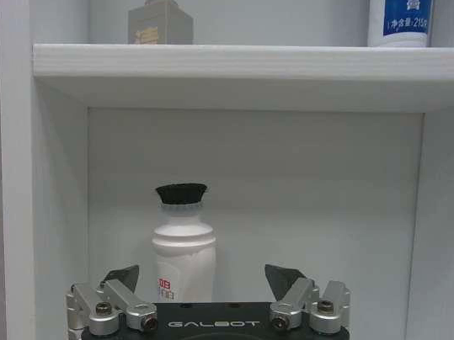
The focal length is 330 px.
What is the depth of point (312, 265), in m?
0.28
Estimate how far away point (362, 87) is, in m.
0.19
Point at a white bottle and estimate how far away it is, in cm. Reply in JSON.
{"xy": [183, 257], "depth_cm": 19.5}
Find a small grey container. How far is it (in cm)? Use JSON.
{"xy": [160, 26], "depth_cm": 20.9}
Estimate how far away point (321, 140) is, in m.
0.27
